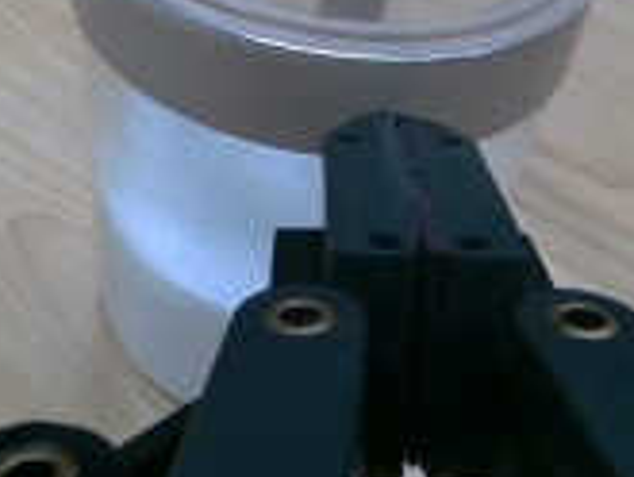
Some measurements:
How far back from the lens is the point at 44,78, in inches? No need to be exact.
9 inches
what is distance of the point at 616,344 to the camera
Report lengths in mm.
72 millimetres
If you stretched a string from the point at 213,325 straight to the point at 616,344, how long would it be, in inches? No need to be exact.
3 inches
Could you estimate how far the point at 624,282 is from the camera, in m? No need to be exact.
0.20 metres
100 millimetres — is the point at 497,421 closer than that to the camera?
Yes
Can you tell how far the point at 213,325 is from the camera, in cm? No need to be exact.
15 centimetres
